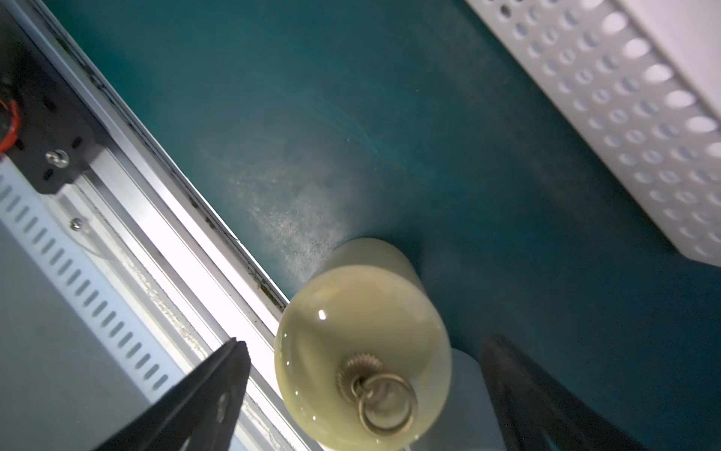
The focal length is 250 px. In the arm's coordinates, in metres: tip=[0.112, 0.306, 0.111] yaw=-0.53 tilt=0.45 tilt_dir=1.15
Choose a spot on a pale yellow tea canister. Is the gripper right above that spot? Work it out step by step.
Pale yellow tea canister: at (363, 313)
Going straight down, the gripper lands at: (362, 345)
Offset right in the picture ≈ 0.000 m
Offset up in the picture ≈ 0.012 m
Picture right, in the arm's axes = (cos(yaw), sin(yaw)) = (cos(-0.53), sin(-0.53)) = (0.863, -0.506)
Picture up, in the arm's axes = (-sin(yaw), cos(yaw)) = (0.506, 0.863)
Move = offset right × picture right + offset up × picture up = 0.000 × (0.863, -0.506) + 0.012 × (0.506, 0.863) = (0.006, 0.010) m
Goal = tip + move = (0.112, 0.306) + (0.006, 0.010) = (0.118, 0.316) m
Distance to move = √(0.006² + 0.010²) = 0.012 m
Lined up (within 0.02 m)? 0.012 < 0.02, so yes
